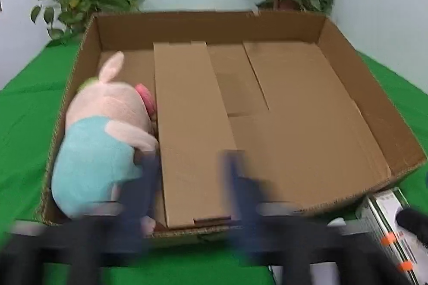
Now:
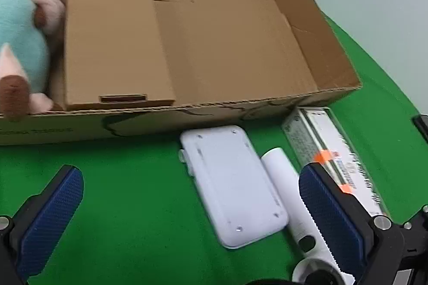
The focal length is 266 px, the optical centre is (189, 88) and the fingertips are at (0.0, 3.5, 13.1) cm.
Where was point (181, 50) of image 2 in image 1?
[261, 160]
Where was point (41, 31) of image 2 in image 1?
[140, 166]
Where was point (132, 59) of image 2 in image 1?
[217, 184]
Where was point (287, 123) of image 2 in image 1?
[359, 211]
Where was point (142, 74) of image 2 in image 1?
[225, 194]
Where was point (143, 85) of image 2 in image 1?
[227, 205]
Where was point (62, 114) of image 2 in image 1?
[165, 235]
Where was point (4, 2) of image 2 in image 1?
[108, 151]
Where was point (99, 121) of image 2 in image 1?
[194, 236]
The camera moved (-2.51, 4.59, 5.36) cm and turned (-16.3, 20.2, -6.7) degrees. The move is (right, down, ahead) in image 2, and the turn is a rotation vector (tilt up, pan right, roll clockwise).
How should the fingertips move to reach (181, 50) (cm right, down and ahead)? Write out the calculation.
Same point in image 1: (261, 160)
Lens distortion: too large to triangulate
Depth by eye ≈ 31.8 cm
Right of the camera = (x - centre x) * depth / focal length = (181 - 189) * 31.8 / 266 = -1.0 cm
Down from the camera = (y - centre y) * depth / focal length = (50 - 88) * 31.8 / 266 = -4.5 cm
Offset = (right, down, depth) - fingertips = (-1.0, -4.5, 31.8) - (0.0, 3.5, 13.1) = (-1.0, -8.0, 18.7) cm
Would the fingertips close on that exact spot? no
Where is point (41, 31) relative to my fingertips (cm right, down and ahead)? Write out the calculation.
Same point in image 1: (140, 166)
Lens distortion: too large to triangulate
Depth by eye ≈ 19.5 cm
Right of the camera ≈ -12.5 cm
Down from the camera ≈ -4.8 cm
Offset = (right, down, depth) - fingertips = (-12.5, -4.8, 19.5) - (0.0, 3.5, 13.1) = (-12.5, -8.3, 6.4) cm
Would the fingertips close on that exact spot? no
